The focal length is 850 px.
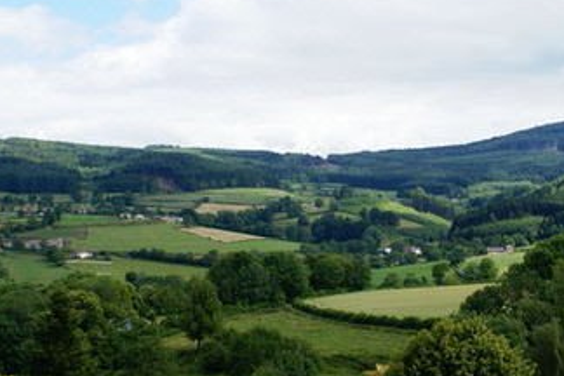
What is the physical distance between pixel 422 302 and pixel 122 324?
24921 millimetres

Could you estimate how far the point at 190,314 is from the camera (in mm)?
65994

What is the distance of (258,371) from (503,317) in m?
15.5

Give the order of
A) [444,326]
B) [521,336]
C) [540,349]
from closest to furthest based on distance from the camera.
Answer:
[444,326] → [540,349] → [521,336]

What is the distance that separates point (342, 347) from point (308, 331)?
6.55 meters

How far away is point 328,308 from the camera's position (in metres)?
74.3

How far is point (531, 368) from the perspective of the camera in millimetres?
30994

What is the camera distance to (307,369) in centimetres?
5090

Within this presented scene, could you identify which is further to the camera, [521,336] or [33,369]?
[33,369]

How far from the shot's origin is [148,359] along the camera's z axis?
183 feet

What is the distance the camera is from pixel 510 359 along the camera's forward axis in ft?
97.6

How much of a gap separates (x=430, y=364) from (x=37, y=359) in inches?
1408

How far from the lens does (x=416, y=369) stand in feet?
95.9

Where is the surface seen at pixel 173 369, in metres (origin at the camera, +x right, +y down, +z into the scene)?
(-7.13, 12.05, 56.22)

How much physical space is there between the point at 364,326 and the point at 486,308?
37.7 ft

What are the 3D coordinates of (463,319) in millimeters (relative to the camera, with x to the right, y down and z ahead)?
(6808, 4934, 31237)

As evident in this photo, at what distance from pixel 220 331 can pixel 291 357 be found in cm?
1543

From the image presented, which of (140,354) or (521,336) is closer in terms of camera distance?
(521,336)

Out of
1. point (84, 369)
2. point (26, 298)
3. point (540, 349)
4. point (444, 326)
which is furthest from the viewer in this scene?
point (26, 298)

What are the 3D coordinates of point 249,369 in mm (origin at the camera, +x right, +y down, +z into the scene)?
(-2055, 11889, 55190)

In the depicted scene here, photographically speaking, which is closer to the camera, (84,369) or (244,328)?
(84,369)

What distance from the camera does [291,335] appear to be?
66177 mm

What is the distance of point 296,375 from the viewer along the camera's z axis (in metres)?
49.7
